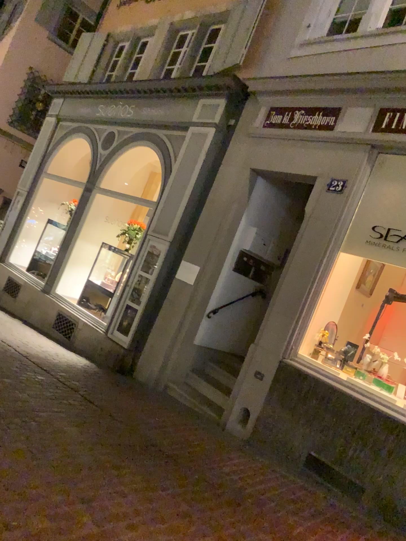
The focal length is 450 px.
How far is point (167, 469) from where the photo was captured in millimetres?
3412

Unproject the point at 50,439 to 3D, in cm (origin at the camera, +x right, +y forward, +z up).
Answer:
(-108, 319, -125)

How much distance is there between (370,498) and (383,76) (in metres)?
4.01

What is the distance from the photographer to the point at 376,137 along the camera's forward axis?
15.2 feet

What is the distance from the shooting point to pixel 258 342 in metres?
4.93

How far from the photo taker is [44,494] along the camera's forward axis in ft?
8.03

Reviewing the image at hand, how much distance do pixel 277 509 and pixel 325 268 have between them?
2411 millimetres

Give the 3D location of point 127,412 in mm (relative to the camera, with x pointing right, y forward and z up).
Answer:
(-760, 4508, -1484)

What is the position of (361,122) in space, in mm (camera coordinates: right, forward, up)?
(1714, 4824, 1531)

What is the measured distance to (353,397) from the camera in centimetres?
410

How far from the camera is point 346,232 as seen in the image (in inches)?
187

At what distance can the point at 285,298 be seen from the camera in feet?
16.0

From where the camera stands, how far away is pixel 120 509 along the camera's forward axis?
8.44 ft

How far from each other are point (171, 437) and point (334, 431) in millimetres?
1508

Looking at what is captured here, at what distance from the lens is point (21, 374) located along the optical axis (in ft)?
14.8

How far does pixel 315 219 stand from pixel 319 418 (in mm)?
2076

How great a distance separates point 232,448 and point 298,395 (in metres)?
0.83
